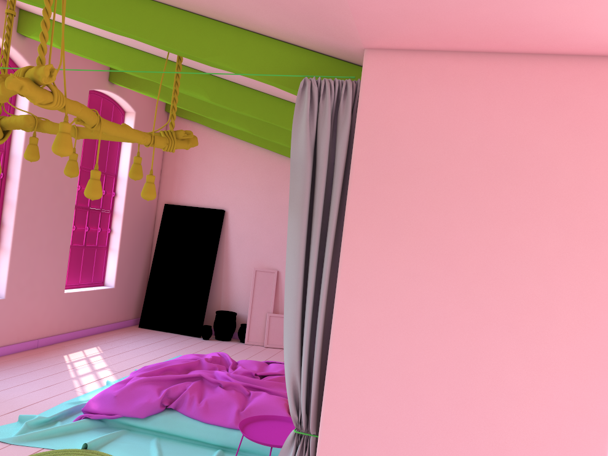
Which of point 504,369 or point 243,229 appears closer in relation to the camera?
point 504,369

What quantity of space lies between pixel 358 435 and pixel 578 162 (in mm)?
1802

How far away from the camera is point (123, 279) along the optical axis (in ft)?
29.8

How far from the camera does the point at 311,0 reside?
2.61 metres

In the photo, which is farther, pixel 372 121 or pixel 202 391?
pixel 202 391

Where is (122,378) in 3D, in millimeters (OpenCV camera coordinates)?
(-2106, 1746, 6303)

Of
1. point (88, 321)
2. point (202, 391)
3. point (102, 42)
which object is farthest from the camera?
point (88, 321)

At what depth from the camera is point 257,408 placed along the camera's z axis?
4739mm

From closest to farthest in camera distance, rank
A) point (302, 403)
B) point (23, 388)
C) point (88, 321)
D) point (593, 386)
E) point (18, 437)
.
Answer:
point (593, 386)
point (302, 403)
point (18, 437)
point (23, 388)
point (88, 321)

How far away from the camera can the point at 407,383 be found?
2.86m

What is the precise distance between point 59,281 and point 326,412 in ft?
19.0

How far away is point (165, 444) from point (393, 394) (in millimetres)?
2533

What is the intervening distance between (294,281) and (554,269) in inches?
53.9

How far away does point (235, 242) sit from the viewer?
952 centimetres

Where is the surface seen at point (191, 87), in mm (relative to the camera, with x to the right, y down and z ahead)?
(-1193, -1489, 5799)

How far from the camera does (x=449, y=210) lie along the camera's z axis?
2.85 m

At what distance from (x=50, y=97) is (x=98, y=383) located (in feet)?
13.9

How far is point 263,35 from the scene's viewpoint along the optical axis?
3492mm

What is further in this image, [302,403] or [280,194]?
[280,194]

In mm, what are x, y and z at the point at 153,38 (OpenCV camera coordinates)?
(-1012, -1274, 3679)

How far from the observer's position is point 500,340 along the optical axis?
2.76 metres

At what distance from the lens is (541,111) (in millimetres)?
2765

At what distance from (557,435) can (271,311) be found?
6.75 meters
